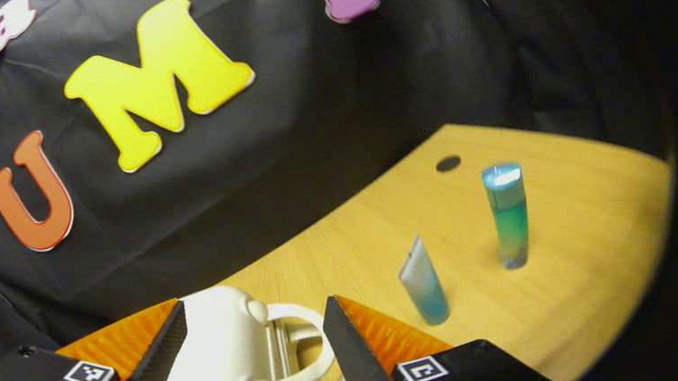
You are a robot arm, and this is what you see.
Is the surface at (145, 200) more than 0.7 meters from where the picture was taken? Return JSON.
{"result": false}
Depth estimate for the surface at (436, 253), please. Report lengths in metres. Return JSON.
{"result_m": 0.339}
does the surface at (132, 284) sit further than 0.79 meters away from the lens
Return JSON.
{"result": false}
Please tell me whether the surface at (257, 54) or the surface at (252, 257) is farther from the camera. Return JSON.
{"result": "surface at (252, 257)"}
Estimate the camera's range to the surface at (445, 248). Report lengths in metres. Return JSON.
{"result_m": 0.338}
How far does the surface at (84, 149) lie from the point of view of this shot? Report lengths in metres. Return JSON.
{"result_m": 0.390}
